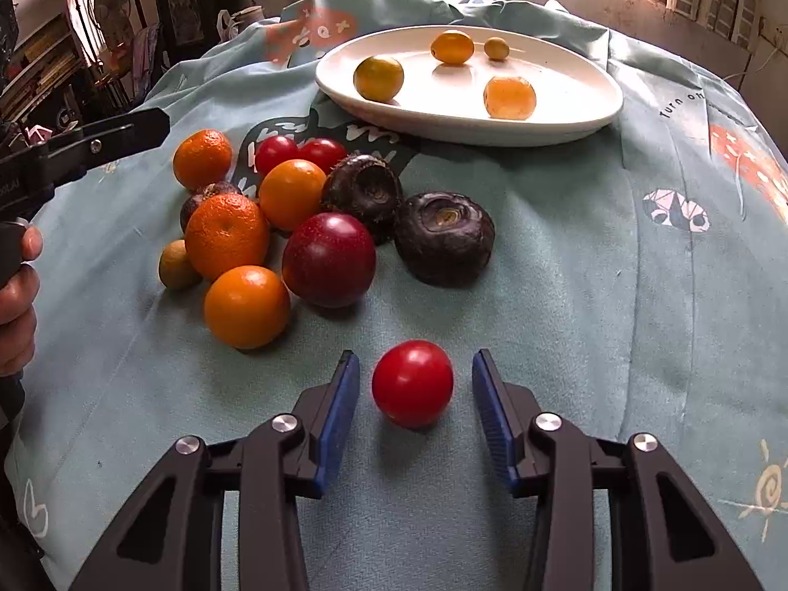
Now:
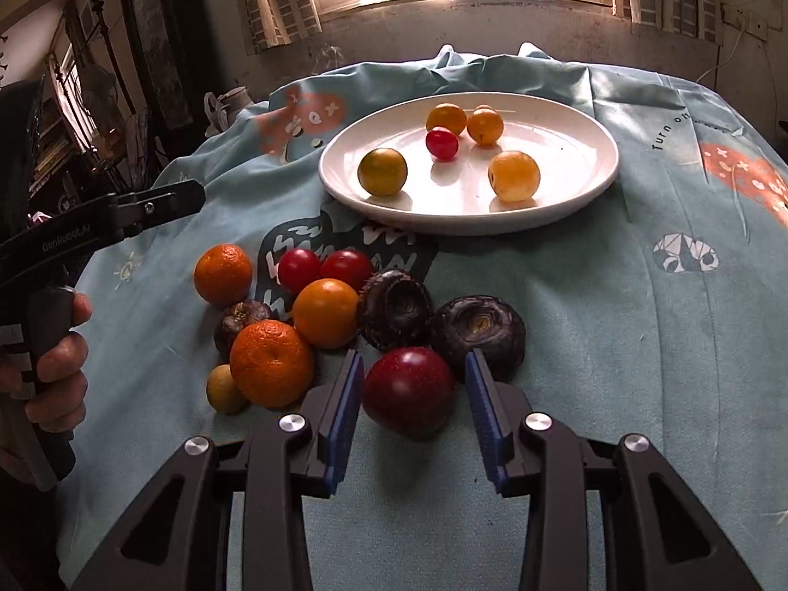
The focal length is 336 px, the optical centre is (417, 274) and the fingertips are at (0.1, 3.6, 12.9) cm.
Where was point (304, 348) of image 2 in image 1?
[262, 226]
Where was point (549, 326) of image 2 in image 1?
[522, 236]
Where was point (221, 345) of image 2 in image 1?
[184, 221]
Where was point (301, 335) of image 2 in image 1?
[263, 213]
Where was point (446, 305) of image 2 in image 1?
[416, 196]
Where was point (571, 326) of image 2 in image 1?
[545, 241]
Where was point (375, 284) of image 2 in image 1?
[348, 163]
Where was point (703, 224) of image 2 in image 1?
[699, 186]
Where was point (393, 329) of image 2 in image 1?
[355, 209]
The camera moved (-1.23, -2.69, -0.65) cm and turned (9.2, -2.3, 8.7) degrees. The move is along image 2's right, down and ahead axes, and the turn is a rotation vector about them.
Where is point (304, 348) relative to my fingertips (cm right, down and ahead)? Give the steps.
In image 1: (262, 226)
Lens distortion: too large to triangulate
Estimated depth ≈ 16.1 cm
Right of the camera ≈ -5.7 cm
Down from the camera ≈ 3.8 cm
Offset = (right, down, depth) - fingertips = (-5.7, 3.8, 16.1) - (0.1, 3.6, 12.9) = (-5.8, 0.2, 3.2) cm
Between the fingers? no
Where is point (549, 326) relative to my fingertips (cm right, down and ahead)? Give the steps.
In image 1: (522, 236)
Lens distortion: too large to triangulate
Estimated depth ≈ 15.7 cm
Right of the camera ≈ 6.6 cm
Down from the camera ≈ 2.6 cm
Offset = (right, down, depth) - fingertips = (6.6, 2.6, 15.7) - (0.1, 3.6, 12.9) = (6.5, -1.0, 2.8) cm
Between the fingers? no
